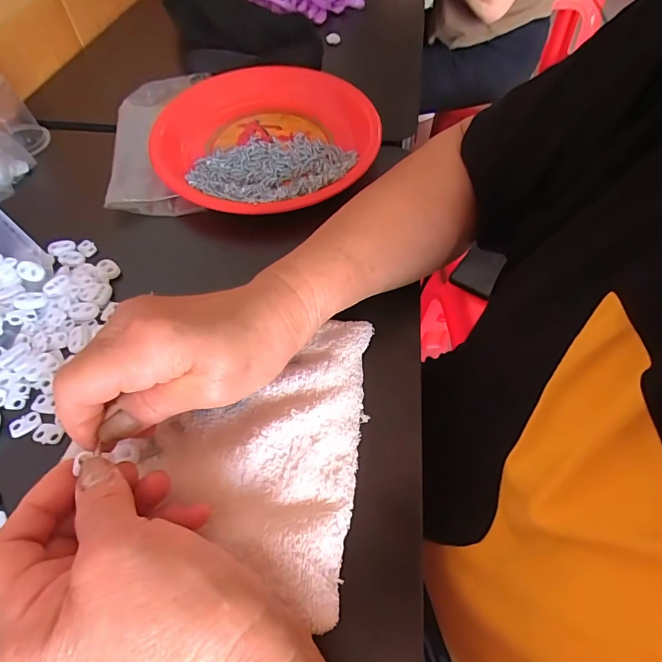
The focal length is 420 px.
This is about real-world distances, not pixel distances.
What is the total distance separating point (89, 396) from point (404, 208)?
221 mm

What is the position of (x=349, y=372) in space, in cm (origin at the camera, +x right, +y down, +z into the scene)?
(1.2, 2.7, 27.2)

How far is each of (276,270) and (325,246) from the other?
3.5 cm

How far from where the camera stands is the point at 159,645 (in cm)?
14.1

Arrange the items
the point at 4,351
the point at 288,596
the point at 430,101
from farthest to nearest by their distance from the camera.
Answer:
the point at 430,101 > the point at 4,351 > the point at 288,596

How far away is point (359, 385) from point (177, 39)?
567 mm

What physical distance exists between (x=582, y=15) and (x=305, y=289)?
7.329ft

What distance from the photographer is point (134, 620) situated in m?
0.142

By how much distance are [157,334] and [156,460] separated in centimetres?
10.4

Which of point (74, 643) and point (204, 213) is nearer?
point (74, 643)

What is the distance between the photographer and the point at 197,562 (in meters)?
0.159

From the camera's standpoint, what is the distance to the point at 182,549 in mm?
161

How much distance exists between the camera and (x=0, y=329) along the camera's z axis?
306 mm

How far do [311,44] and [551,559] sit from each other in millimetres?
577

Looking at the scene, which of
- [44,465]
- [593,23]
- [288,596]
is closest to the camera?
[288,596]

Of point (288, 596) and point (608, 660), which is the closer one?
point (608, 660)

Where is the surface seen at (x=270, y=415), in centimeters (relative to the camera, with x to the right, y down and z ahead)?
(-3.7, 5.2, 25.7)

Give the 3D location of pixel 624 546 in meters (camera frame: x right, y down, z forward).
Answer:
(0.113, 0.083, 0.161)

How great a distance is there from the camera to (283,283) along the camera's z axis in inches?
9.40

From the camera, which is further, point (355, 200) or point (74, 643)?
point (355, 200)

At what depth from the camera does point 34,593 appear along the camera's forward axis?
0.494ft

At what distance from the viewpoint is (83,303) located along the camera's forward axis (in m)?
0.327

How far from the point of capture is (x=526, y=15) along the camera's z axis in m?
0.928
